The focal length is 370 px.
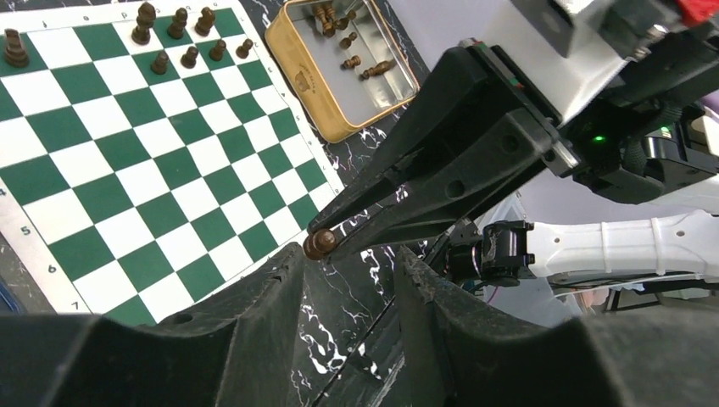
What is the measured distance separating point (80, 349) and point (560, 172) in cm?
17.7

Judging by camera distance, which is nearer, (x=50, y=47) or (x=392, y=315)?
(x=50, y=47)

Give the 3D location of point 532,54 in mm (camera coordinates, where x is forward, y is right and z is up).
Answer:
(160, 79, 67)

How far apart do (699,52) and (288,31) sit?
410 mm

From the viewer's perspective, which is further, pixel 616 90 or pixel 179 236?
pixel 179 236

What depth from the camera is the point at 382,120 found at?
1.959 ft

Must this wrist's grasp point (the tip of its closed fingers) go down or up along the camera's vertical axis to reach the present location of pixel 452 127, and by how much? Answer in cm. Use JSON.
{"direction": "up", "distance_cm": 5.8}

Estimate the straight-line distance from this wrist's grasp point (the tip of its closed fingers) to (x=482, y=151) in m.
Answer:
0.08

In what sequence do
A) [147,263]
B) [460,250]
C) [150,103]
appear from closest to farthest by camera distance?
[147,263] < [150,103] < [460,250]

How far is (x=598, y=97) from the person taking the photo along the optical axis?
0.660ft

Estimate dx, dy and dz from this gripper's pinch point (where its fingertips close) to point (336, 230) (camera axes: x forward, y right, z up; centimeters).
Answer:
(34.3, -2.0, -1.3)

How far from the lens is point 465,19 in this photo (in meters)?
0.65

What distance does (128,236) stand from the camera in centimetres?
34.4

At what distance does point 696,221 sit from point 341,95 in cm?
45.6

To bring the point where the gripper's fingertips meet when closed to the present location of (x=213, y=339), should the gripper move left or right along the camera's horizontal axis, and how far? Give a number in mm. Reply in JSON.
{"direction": "left", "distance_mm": 18}

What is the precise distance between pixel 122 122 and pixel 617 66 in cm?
40.2

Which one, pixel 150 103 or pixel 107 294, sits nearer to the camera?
pixel 107 294

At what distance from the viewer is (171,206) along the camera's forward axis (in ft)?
1.23

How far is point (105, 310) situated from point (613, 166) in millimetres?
414

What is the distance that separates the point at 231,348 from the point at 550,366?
0.05m

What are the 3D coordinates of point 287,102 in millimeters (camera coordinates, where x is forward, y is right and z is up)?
(486, -88, 139)

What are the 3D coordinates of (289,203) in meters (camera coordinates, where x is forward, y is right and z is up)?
(0.457, -0.079, 0.005)

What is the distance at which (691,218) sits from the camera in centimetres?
39.1

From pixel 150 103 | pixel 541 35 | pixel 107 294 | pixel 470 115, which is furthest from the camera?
pixel 150 103

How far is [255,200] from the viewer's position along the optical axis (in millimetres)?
431

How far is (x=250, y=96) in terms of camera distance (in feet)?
1.50

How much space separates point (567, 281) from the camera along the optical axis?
75.4cm
